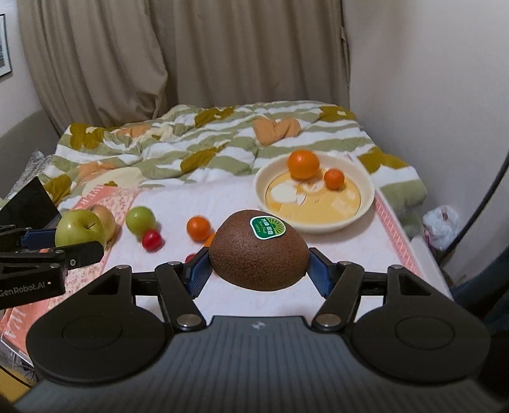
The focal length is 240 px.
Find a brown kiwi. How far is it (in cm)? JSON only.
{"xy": [251, 263], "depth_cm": 11.6}
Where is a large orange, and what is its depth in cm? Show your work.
Pixel: (303, 164)
Endpoints: (287, 165), (319, 165)
Apparent size = 319 − 287 = 32 px
Real size ≈ 5.8 cm
Depth = focal length × real size ÷ apparent size = 240 × 5.8 ÷ 32 = 43.5 cm
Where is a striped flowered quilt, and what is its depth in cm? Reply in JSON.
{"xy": [193, 144], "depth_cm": 101.3}
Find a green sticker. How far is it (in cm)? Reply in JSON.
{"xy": [266, 227], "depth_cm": 12.6}
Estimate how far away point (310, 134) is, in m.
0.959
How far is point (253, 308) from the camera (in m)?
0.260
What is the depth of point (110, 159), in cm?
94.1
